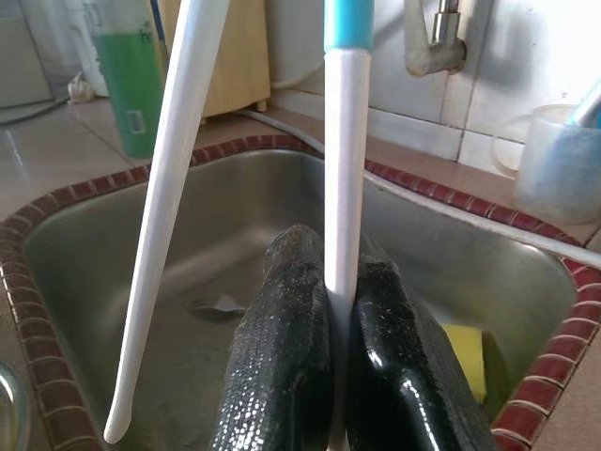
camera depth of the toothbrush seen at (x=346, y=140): 6.2 centimeters
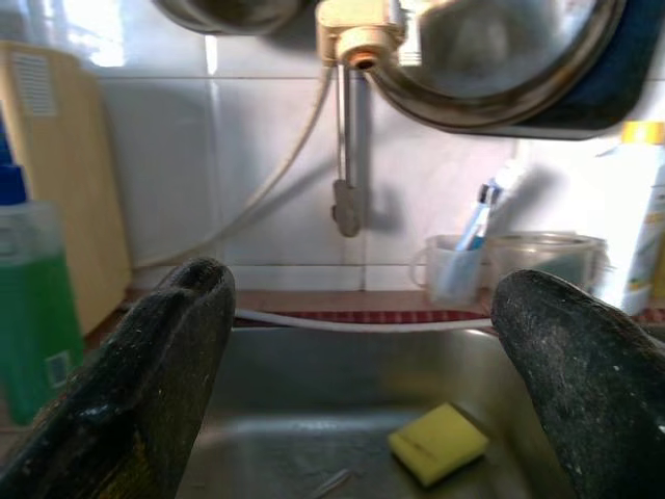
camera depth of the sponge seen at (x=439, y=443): 48.4 centimeters
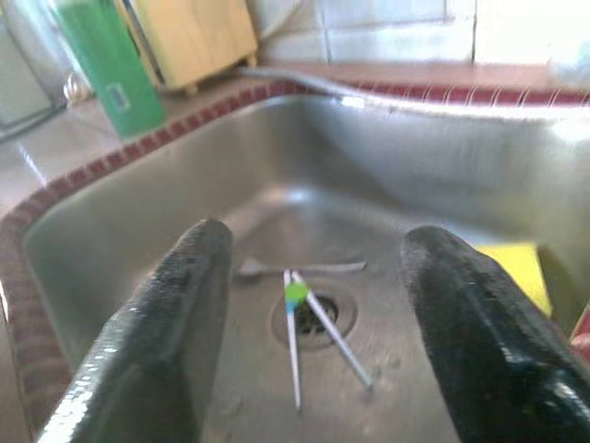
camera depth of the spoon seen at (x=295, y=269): 41.7 centimeters
